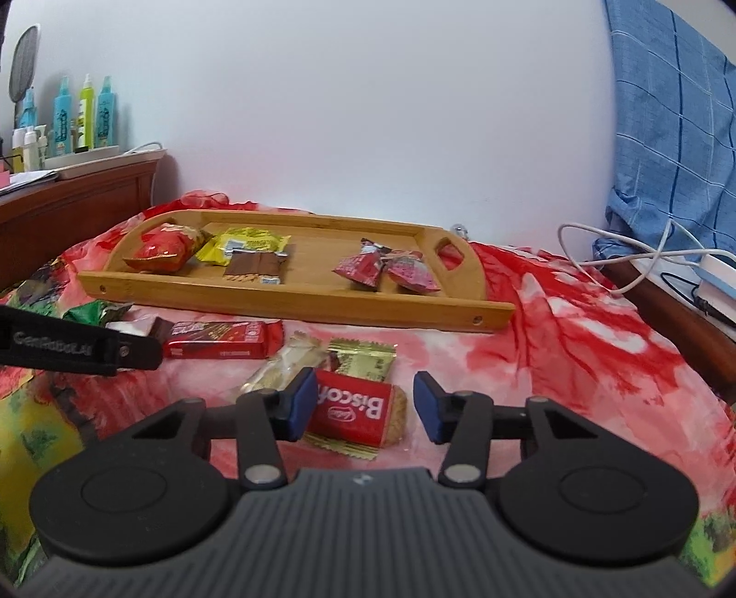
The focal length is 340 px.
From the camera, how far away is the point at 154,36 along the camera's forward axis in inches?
20.76

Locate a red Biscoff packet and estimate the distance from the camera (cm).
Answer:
(354,410), 15.6 cm

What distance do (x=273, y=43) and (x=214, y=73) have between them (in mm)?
144

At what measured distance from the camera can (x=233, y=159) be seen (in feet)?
2.123

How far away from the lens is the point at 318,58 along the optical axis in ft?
1.783

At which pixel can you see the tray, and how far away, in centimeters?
(295, 304), 24.8 centimeters

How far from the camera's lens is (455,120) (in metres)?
0.564

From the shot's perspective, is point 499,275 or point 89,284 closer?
point 89,284

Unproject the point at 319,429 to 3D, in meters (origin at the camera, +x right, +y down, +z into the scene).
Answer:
(-0.021, 0.066, 0.156)

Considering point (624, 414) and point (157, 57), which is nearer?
point (624, 414)

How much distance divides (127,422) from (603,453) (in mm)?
206

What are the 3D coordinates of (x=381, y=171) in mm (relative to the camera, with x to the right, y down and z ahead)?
(34, -231, 624)

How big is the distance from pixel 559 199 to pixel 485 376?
0.541m

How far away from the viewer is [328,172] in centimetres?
63.7

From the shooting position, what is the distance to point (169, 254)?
0.884 feet

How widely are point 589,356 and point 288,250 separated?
1.055 feet

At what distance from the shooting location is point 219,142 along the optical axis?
2.079 feet

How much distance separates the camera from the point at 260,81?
0.572 meters

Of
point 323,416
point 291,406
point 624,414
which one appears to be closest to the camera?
point 291,406
